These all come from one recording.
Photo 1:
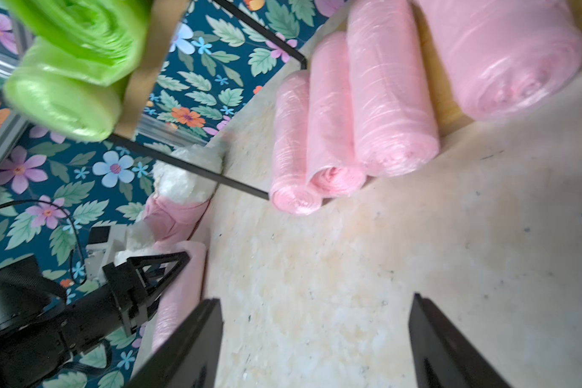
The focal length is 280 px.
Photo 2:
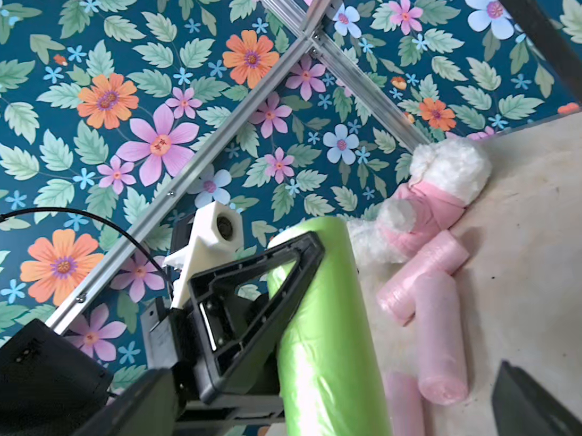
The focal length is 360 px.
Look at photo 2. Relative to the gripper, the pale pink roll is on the right.
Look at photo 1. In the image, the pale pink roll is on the right.
